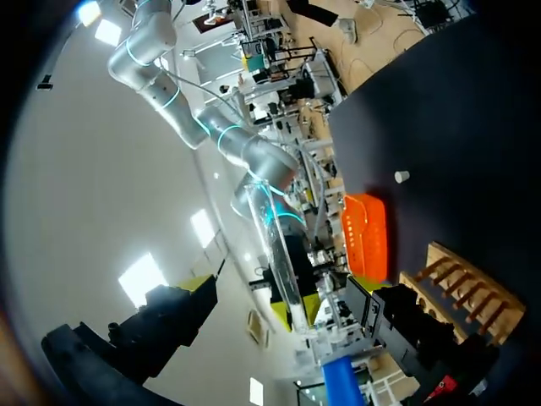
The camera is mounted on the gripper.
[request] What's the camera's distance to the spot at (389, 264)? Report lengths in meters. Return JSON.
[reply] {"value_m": 0.448}
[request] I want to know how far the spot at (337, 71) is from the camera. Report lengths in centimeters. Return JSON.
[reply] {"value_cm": 148.7}
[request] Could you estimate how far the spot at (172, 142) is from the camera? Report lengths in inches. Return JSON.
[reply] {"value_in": 105.6}
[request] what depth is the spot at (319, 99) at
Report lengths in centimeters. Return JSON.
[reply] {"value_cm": 188.9}
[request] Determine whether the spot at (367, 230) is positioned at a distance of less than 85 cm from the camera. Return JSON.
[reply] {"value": true}
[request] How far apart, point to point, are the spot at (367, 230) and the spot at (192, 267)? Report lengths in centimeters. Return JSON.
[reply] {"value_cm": 264.8}
